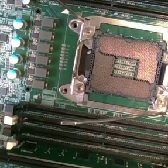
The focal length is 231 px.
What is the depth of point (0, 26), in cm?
19.6
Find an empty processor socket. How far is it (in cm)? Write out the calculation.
Pixel: (122, 65)
Edges: (91, 62), (160, 73)
Span in the image = √((160 − 91)² + (73 − 62)²) = 70 px
Real span ≈ 5.9 cm
Depth = focal length × real span ÷ span in the image = 231 × 5.9 ÷ 70 = 19.5 cm
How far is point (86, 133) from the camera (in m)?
0.205
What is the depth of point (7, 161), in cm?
20.1
